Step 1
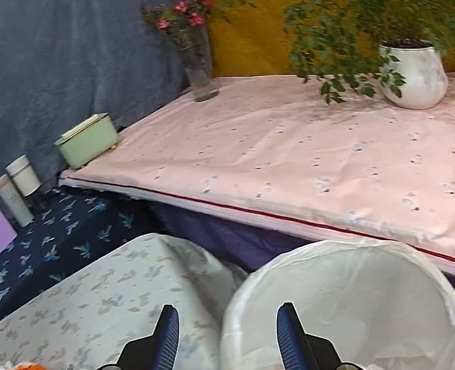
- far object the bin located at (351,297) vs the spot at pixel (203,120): The spot at pixel (203,120).
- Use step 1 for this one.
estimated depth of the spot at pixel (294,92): 88 centimeters.
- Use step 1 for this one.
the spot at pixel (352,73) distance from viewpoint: 58 centimeters.
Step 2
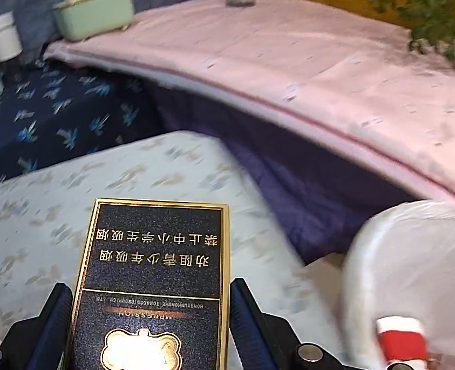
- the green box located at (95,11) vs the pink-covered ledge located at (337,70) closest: The pink-covered ledge.
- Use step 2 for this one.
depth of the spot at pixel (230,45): 62 centimeters.
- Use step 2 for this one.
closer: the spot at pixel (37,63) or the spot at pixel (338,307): The spot at pixel (338,307).
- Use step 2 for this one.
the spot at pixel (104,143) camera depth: 72 centimeters.
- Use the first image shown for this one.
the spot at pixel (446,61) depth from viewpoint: 66 centimeters.
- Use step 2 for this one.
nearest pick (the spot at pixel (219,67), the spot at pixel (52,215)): The spot at pixel (52,215).
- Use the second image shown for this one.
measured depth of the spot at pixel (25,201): 34 centimeters.
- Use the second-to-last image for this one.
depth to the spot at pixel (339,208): 37 centimeters.
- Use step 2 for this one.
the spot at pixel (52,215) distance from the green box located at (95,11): 63 centimeters.
